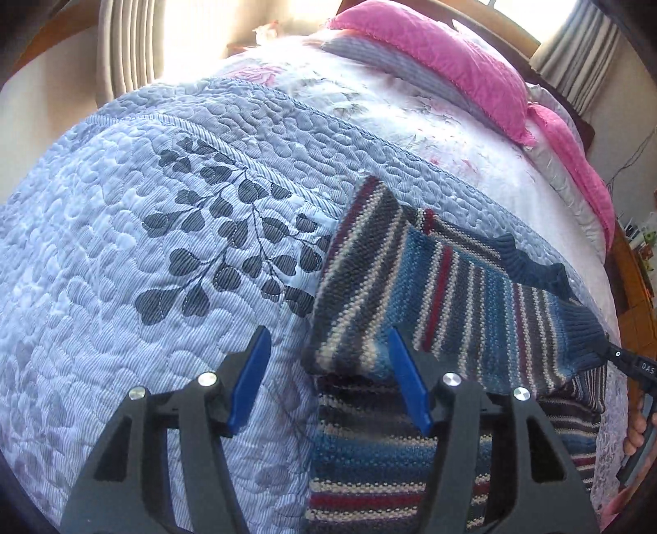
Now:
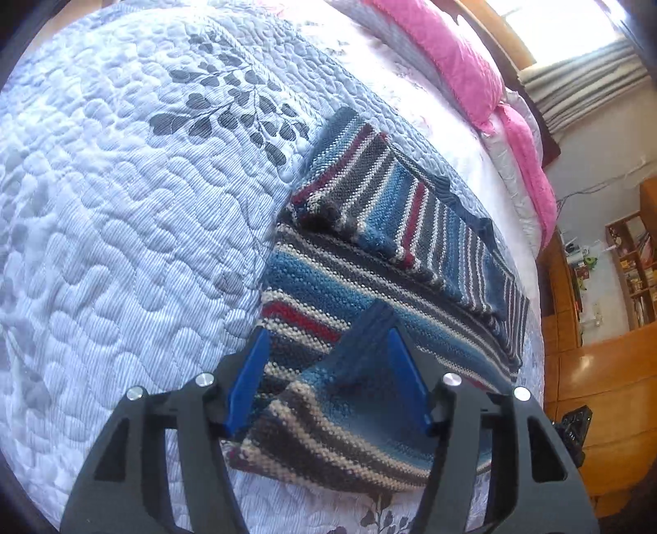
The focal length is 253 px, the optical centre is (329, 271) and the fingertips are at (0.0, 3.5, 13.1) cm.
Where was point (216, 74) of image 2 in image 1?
[200, 206]
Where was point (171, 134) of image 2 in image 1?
[162, 320]
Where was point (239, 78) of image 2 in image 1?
[230, 200]
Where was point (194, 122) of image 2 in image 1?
[185, 294]
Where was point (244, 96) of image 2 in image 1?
[240, 230]
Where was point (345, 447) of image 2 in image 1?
out of view
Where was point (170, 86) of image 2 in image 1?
[147, 245]
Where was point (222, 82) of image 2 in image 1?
[209, 218]
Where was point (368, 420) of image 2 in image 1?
out of view
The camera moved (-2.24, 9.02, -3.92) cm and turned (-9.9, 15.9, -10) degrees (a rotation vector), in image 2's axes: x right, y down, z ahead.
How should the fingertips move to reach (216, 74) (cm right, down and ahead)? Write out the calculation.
In image 1: (200, 206)
Lens distortion: too large to triangulate
Depth by eye: about 16.8 cm
Right of the camera: about -10.8 cm
Down from the camera: about -18.7 cm
Offset = (right, down, depth) - fingertips = (-10.8, -18.7, 16.8) - (0.0, 3.5, 13.1) = (-10.8, -22.2, 3.7) cm
Would the fingertips close on that exact spot? no
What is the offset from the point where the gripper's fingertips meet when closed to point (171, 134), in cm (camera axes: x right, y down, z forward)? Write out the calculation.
In image 1: (162, 320)
Lens distortion: too large to triangulate
Depth by eye: about 13.8 cm
Right of the camera: about -11.6 cm
Down from the camera: about -10.0 cm
Offset = (right, down, depth) - fingertips = (-11.6, -10.0, 13.8) - (0.0, 3.5, 13.1) = (-11.6, -13.5, 0.7) cm
Would the fingertips close on that exact spot? no
